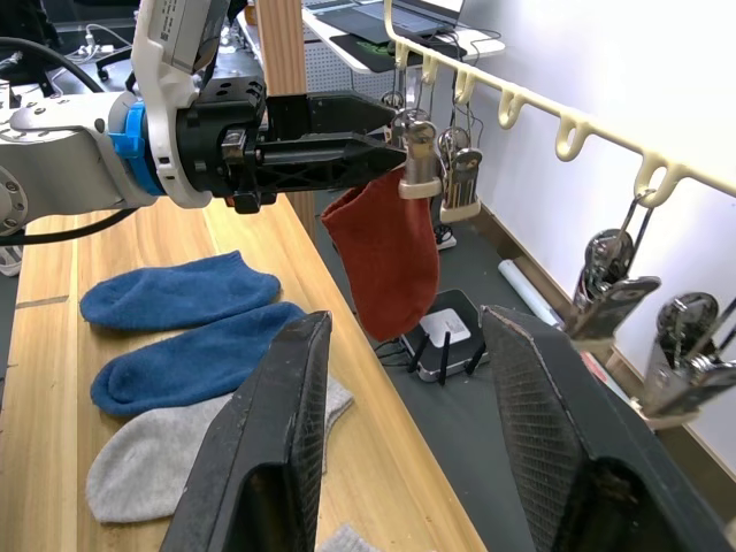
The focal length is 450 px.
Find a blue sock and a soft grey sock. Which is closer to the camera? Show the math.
Blue sock: pixel (202, 292), depth: about 44.9 cm
Soft grey sock: pixel (139, 472), depth: about 31.5 cm
Comparison: 31.5 < 44.9
Answer: soft grey sock
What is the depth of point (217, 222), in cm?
54.8
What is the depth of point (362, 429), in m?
0.36
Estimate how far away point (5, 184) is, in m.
0.23
